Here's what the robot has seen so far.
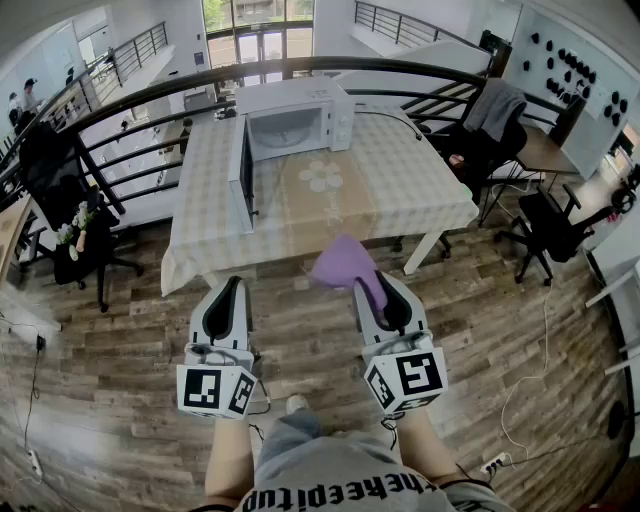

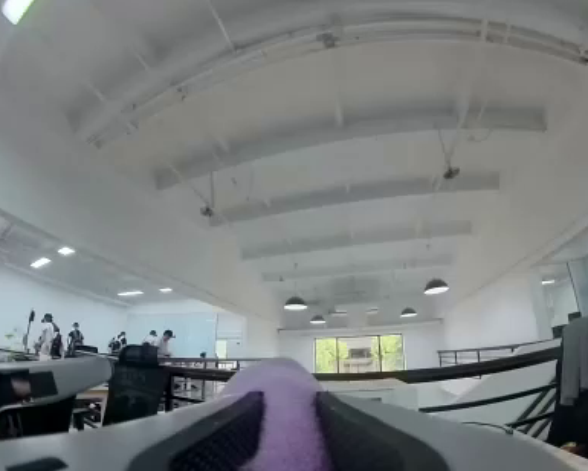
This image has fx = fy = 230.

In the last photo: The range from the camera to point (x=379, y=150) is 3.1 m.
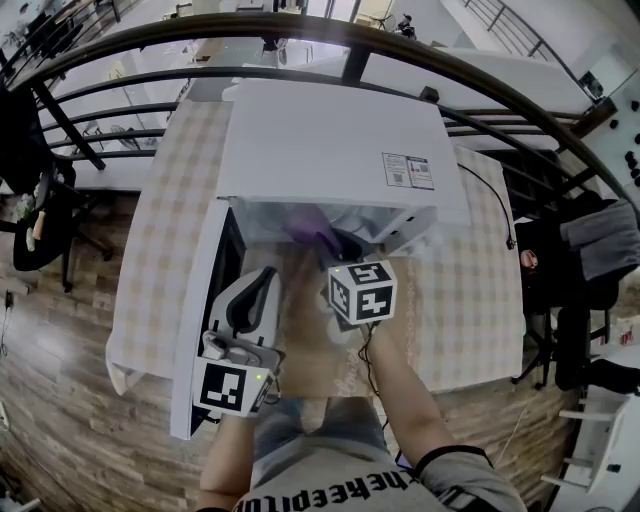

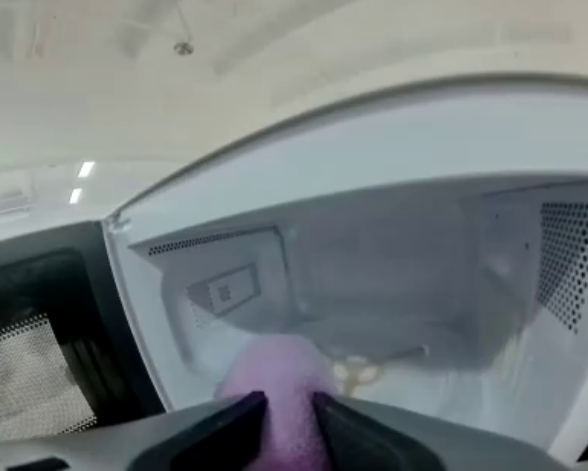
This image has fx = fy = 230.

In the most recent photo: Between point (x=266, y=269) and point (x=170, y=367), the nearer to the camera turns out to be point (x=170, y=367).
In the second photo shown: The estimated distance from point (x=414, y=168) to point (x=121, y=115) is 3.9 m.
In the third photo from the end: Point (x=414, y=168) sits 3.4 m from the camera.
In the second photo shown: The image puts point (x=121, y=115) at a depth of 2.1 m.
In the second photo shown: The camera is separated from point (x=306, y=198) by 4.1 m.
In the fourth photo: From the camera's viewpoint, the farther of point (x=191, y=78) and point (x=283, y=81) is point (x=283, y=81).
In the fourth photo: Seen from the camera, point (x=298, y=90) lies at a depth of 4.3 m.
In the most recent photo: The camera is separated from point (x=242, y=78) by 3.7 m.
